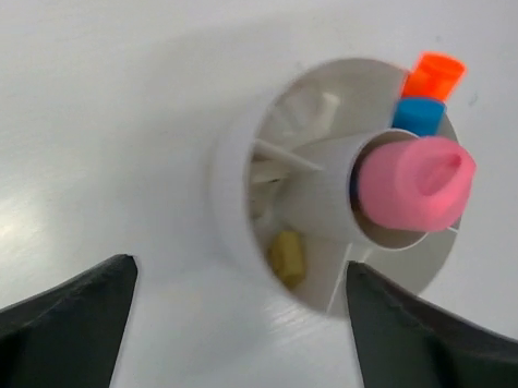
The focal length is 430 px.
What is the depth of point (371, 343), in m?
0.115
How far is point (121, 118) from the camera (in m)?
0.278
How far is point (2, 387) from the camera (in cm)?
7.5
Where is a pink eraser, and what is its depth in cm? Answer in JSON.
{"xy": [413, 183], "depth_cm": 17.7}
